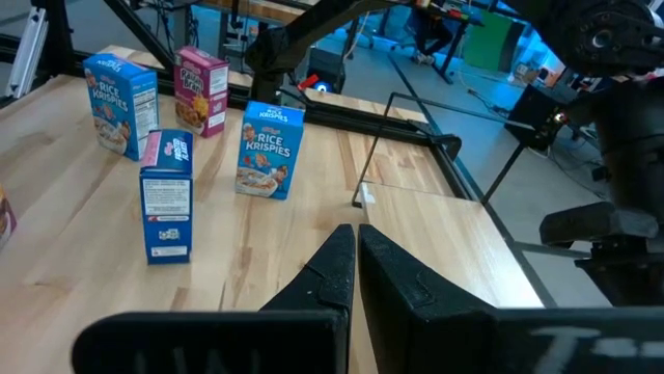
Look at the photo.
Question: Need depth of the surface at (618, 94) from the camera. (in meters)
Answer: The camera is 0.261 meters from the surface at (618, 94).

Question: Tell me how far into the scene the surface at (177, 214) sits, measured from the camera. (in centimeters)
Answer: The surface at (177, 214) sits about 31.5 centimeters away.

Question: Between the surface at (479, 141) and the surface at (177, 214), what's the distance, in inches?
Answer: About 129.9 inches, straight-line.

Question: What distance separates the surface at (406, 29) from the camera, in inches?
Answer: Depth: 172.6 inches.

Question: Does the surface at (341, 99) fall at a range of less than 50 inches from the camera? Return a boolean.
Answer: True

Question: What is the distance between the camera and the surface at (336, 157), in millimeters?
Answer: The depth is 609 millimeters.

